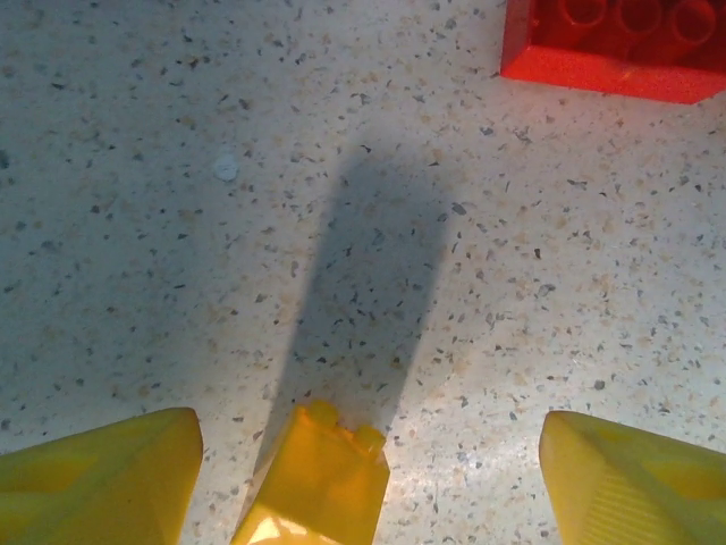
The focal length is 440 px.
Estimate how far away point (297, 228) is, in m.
0.135
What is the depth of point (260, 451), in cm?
13.5
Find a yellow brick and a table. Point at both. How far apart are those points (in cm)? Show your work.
Yellow brick: at (320, 488), depth ≈ 11.1 cm
Table: at (169, 226), depth ≈ 13.2 cm
Gap in the image plane ≈ 8.3 cm
Depth gap = 13.2 - 11.1 = 2.1 cm
Distance = √(gap in the image plane² + depth gap²) = √(8.3² + 2.1²) = 8.6 cm
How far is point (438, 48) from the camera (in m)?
0.137
